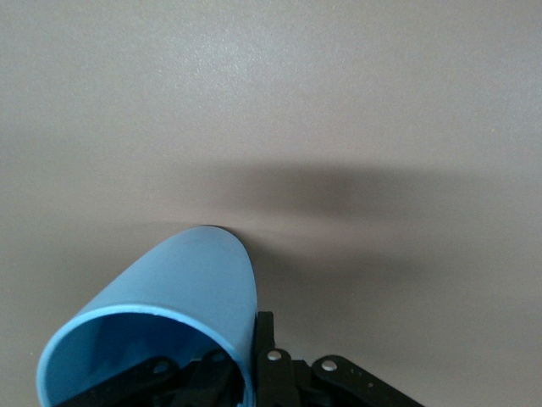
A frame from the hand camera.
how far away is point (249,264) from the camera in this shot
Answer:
roughly 7.2 inches
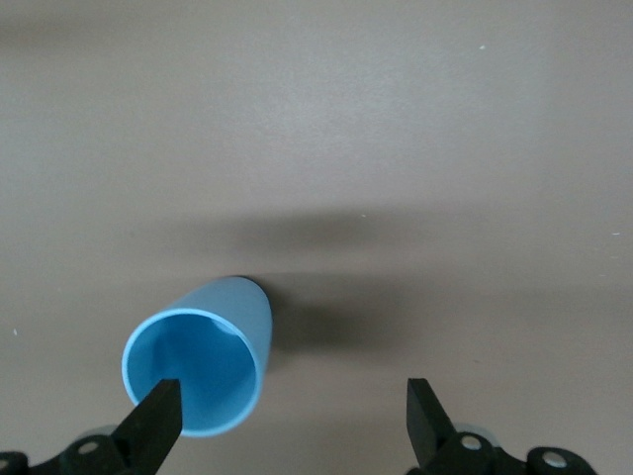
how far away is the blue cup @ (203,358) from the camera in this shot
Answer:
roughly 11.3 inches
